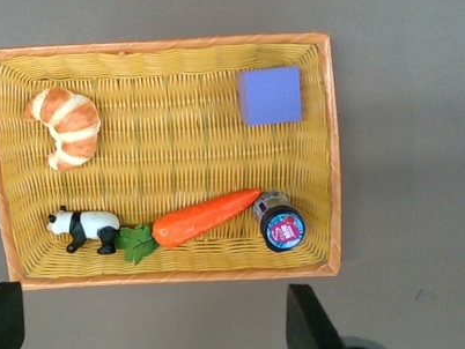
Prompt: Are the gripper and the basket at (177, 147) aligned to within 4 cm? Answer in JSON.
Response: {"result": true}

